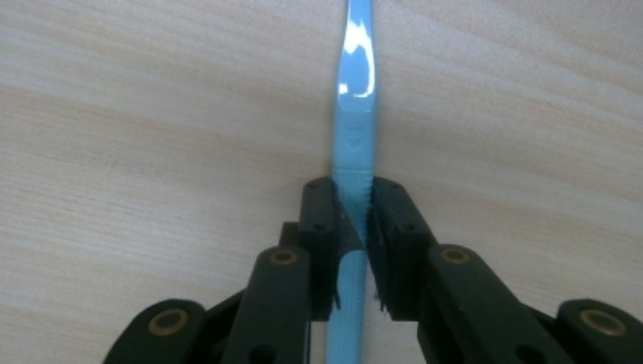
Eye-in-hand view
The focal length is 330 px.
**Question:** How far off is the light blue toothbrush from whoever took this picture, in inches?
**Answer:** 3.6

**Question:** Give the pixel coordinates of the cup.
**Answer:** not in frame

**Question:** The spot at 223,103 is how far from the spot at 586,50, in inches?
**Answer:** 4.6

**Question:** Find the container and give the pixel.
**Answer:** not visible

